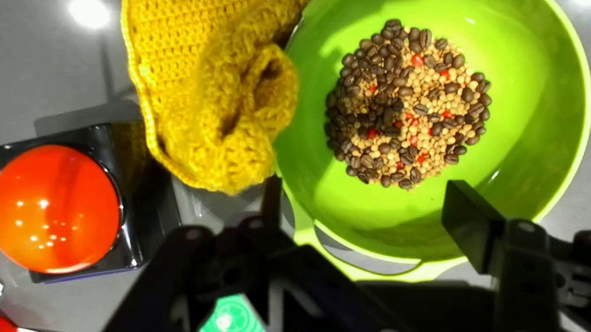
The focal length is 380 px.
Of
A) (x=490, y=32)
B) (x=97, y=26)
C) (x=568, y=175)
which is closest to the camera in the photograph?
(x=568, y=175)

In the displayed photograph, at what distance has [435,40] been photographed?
0.930 ft

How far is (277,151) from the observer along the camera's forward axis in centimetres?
24.5

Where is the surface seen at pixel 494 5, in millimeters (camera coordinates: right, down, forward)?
(128, -103, 242)

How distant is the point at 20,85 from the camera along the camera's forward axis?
1.146ft

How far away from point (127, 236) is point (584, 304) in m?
0.261

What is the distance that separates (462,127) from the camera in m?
0.292

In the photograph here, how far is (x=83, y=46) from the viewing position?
33.7cm

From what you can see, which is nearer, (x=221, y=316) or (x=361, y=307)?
(x=361, y=307)

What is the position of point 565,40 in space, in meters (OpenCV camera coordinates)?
(0.152, -0.071, 0.211)

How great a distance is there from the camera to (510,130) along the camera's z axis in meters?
0.275

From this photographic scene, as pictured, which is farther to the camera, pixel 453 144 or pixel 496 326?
pixel 453 144

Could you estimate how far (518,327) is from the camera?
72 millimetres

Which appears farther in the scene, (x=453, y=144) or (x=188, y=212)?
(x=188, y=212)

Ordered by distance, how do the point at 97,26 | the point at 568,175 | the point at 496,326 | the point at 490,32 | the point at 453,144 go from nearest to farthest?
the point at 496,326 → the point at 568,175 → the point at 490,32 → the point at 453,144 → the point at 97,26

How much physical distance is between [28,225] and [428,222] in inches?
10.79

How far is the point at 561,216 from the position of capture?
30.7 centimetres

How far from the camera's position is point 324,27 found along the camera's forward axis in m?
0.260

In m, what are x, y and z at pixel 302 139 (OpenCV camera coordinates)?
(0.005, -0.020, 0.289)

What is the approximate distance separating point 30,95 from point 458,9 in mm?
370

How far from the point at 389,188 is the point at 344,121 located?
0.065 m

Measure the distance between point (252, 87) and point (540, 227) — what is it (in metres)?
0.148

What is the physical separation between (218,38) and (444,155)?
0.633ft
